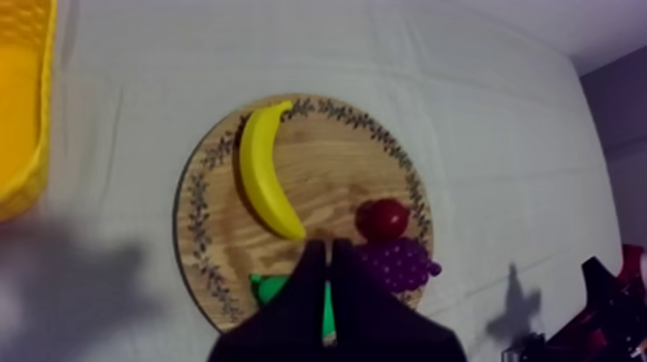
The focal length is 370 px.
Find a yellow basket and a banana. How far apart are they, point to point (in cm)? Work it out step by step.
Yellow basket: at (28, 15), depth ≈ 26.2 cm
Banana: at (264, 190), depth ≈ 37.0 cm
Offset across the image ≈ 30.2 cm
Depth offset = 37.0 − 26.2 = 10.8 cm
Straight-line distance = √(offset across the image² + depth offset²) = √(30.2² + 10.8²) = 32.1 cm
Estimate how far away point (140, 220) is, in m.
0.346
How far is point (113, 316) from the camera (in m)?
0.309
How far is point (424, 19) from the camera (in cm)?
63.2
